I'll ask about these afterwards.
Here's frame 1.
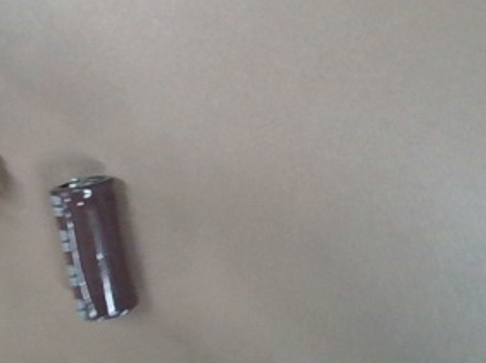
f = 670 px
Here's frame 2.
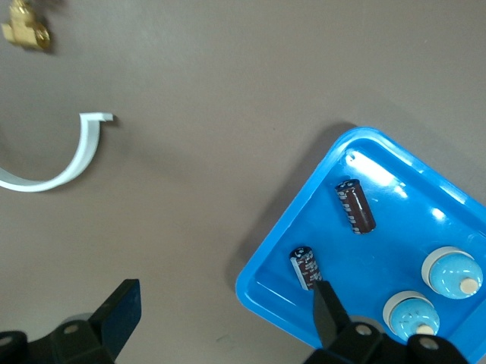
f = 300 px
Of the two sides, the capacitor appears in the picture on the right.
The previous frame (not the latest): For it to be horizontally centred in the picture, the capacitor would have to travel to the right.
